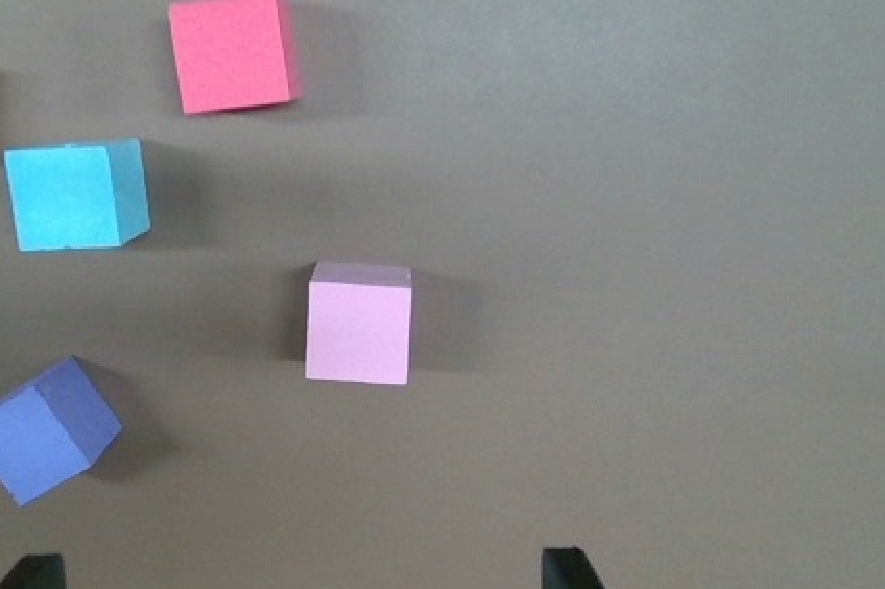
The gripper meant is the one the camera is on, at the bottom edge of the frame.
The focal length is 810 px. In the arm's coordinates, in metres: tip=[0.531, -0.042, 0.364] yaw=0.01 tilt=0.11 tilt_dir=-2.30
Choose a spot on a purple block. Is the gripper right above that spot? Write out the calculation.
Purple block: pixel (357, 301)
Spot straight below the gripper: (380, 248)
Offset right in the image ~ -0.010 m
Offset up in the image ~ -0.020 m
Image right, in the arm's axes = (cos(yaw), sin(yaw)) = (cos(0.01), sin(0.01)) = (1.000, 0.010)
Image up, in the arm's axes = (-sin(yaw), cos(yaw)) = (-0.010, 1.000)
Move = offset right * image right + offset up * image up = -0.010 * (1.000, 0.010) + (-0.020) * (-0.010, 1.000) = (-0.010, -0.020) m
New position = tip + move = (0.531, -0.042) + (-0.010, -0.020) = (0.521, -0.062) m
Length of the move = sqrt((-0.010)**2 + (-0.020)**2) = 0.022 m
Lined up (within 0.02 m)? 0.022 >= 0.02, so no
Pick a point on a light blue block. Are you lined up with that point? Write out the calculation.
Light blue block: pixel (78, 193)
Spot straight below the gripper: (380, 248)
Offset right in the image ~ -0.171 m
Offset up in the image ~ 0.044 m
Image right, in the arm's axes = (cos(yaw), sin(yaw)) = (cos(0.01), sin(0.01)) = (1.000, 0.010)
Image up, in the arm's axes = (-sin(yaw), cos(yaw)) = (-0.010, 1.000)
Move = offset right * image right + offset up * image up = -0.171 * (1.000, 0.010) + 0.044 * (-0.010, 1.000) = (-0.171, 0.042) m
New position = tip + move = (0.531, -0.042) + (-0.171, 0.042) = (0.360, 0.000) m
Length of the move = sqrt((-0.171)**2 + 0.042**2) = 0.176 m
Lined up (within 0.02 m)? 0.176 >= 0.02, so no
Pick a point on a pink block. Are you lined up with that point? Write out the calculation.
Pink block: pixel (236, 57)
Spot straight below the gripper: (380, 248)
Offset right in the image ~ -0.075 m
Offset up in the image ~ 0.118 m
Image right, in the arm's axes = (cos(yaw), sin(yaw)) = (cos(0.01), sin(0.01)) = (1.000, 0.010)
Image up, in the arm's axes = (-sin(yaw), cos(yaw)) = (-0.010, 1.000)
Move = offset right * image right + offset up * image up = -0.075 * (1.000, 0.010) + 0.118 * (-0.010, 1.000) = (-0.076, 0.117) m
New position = tip + move = (0.531, -0.042) + (-0.076, 0.117) = (0.455, 0.075) m
Length of the move = sqrt((-0.076)**2 + 0.117**2) = 0.140 m
Lined up (within 0.02 m)? 0.140 >= 0.02, so no
